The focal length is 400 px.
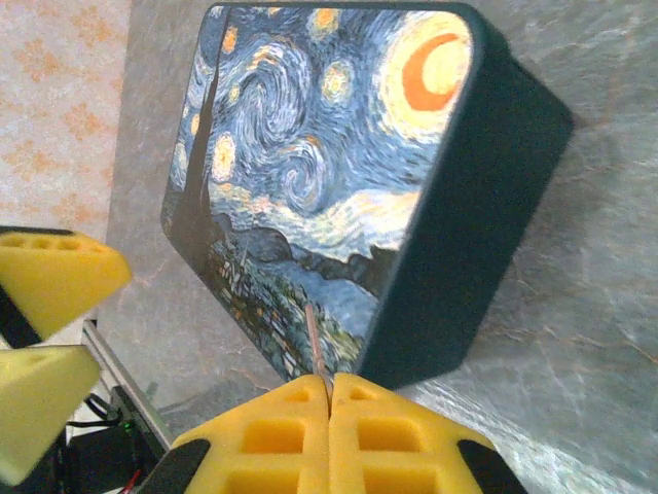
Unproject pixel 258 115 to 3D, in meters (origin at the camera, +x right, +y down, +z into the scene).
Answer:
(-0.031, -0.053, 0.166)

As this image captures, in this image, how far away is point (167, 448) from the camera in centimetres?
40.1

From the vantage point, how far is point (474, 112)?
0.103 m

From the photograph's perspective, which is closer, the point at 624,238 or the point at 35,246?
the point at 624,238

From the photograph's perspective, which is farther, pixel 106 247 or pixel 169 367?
pixel 169 367

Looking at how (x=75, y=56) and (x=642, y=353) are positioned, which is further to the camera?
(x=75, y=56)

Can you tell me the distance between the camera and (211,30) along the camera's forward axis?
0.661ft

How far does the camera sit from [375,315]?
0.116m

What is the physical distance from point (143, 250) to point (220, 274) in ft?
1.119

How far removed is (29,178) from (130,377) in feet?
1.114

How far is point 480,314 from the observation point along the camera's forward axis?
6.50 inches

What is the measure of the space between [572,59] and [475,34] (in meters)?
0.075

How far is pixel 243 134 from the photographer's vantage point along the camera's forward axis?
0.572 ft

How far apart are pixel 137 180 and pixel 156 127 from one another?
0.273ft

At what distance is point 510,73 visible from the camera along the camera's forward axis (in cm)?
11.0

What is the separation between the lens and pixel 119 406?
18.67 inches

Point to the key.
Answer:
(317, 341)

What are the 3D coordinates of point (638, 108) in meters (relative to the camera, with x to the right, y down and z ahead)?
(0.102, -0.045, 0.133)
